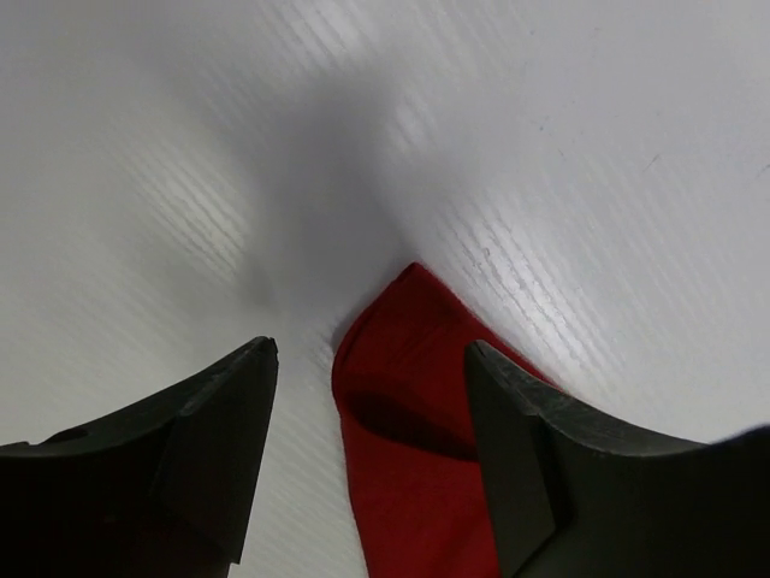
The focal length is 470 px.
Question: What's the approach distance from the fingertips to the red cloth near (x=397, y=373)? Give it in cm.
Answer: 0.6

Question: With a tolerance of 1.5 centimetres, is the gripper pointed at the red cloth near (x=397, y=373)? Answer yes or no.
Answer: No

